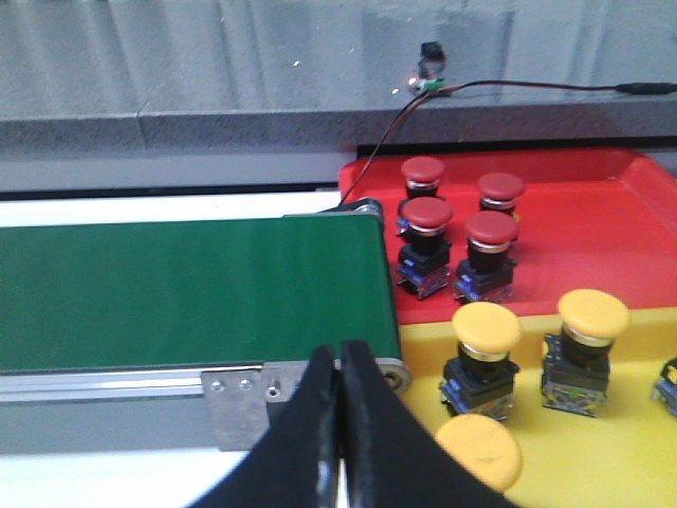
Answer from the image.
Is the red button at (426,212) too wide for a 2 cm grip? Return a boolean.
True

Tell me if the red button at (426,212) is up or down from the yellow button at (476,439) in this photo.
Up

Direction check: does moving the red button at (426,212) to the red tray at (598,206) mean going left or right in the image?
Right

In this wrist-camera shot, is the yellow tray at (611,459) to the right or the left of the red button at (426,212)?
Right

